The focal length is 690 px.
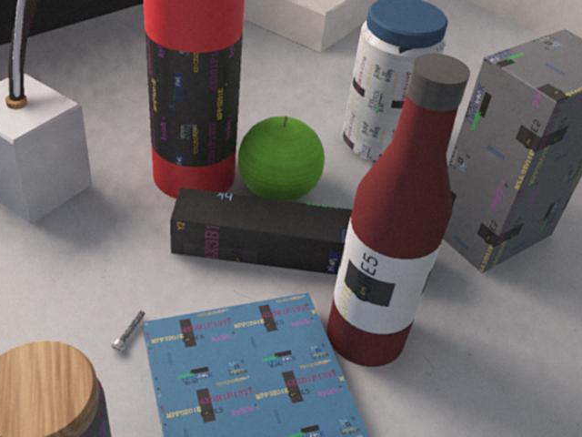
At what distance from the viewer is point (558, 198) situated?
578mm

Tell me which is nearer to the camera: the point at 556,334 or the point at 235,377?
the point at 235,377

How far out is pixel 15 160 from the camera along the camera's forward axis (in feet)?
1.72

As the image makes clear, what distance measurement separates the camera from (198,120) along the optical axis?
0.55m

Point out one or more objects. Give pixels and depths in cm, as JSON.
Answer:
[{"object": "bolt", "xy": [125, 335], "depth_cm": 49.1}, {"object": "box", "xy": [258, 230], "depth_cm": 53.6}, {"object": "bottle", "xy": [398, 220], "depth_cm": 40.5}, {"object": "jar", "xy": [387, 69], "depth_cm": 60.2}]

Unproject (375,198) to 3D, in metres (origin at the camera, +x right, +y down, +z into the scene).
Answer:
(0.050, -0.012, 0.409)

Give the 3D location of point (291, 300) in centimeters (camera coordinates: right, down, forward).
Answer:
(0.0, 6.2, 51.8)

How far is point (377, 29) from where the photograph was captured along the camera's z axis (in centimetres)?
59.1

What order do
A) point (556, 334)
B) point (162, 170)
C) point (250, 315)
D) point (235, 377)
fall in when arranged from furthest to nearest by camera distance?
point (162, 170)
point (556, 334)
point (250, 315)
point (235, 377)

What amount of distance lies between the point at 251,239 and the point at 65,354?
0.23m

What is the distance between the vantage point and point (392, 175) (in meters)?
0.40

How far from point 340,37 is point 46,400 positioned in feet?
2.08

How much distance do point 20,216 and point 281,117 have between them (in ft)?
0.78

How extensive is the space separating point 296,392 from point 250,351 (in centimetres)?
4.4

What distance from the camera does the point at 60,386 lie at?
1.054 feet

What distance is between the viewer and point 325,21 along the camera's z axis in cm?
78.9

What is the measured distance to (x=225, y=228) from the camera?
0.54m

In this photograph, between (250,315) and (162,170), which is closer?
(250,315)
